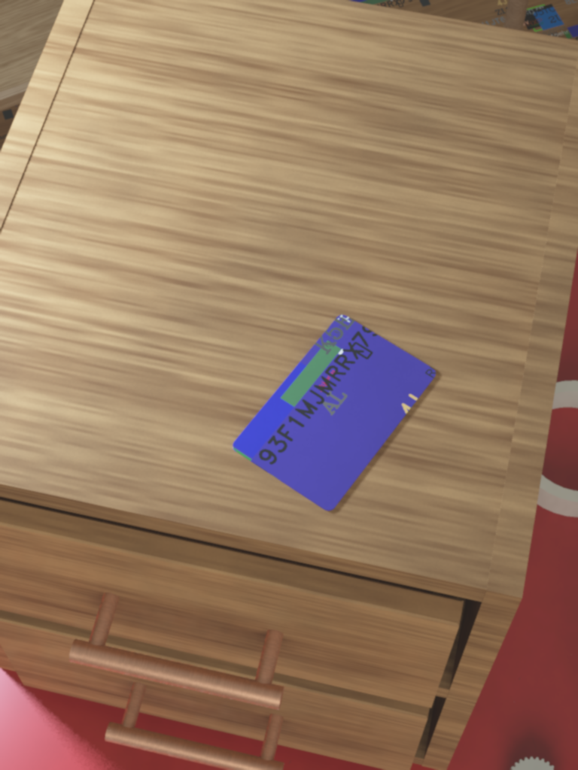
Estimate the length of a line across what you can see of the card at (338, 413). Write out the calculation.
Real size ≈ 5.4 cm
Endpoints: (289, 375), (381, 446)
Size in the image = sqrt((381 - 289)^2 + (446 - 375)^2) = 116 px
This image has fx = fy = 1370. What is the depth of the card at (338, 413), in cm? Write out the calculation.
Distance = focal length * real size / size in the image = 1370 * 5.4 / 116 = 63.8 cm
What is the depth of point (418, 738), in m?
0.750
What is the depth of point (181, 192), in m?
0.673
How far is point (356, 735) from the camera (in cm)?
77.4
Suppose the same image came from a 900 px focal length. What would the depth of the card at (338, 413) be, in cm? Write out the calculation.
Distance = focal length * real size / size in the image = 900 * 5.4 / 116 = 41.9 cm
